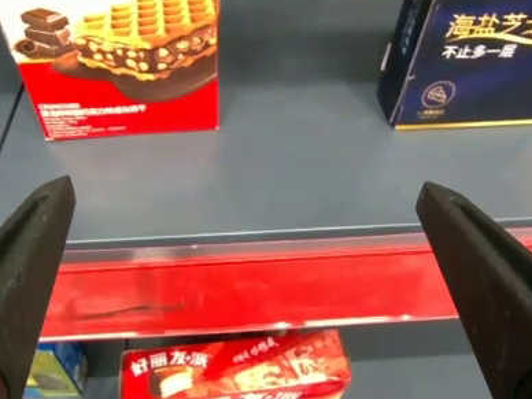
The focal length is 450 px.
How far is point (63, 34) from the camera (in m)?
0.207
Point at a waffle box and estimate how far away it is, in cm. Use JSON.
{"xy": [117, 43], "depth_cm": 21.3}
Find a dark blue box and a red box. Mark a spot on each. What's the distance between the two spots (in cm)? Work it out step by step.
Dark blue box: pixel (521, 43), depth ≈ 21.8 cm
Red box: pixel (235, 379), depth ≈ 46.6 cm
Difference across the image ≈ 29.1 cm
Depth difference = 46.6 − 21.8 = 24.8 cm
Straight-line distance = √(difference across the image² + depth difference²) = √(29.1² + 24.8²) = 38.2 cm
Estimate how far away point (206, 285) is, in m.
0.207
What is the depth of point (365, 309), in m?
0.215
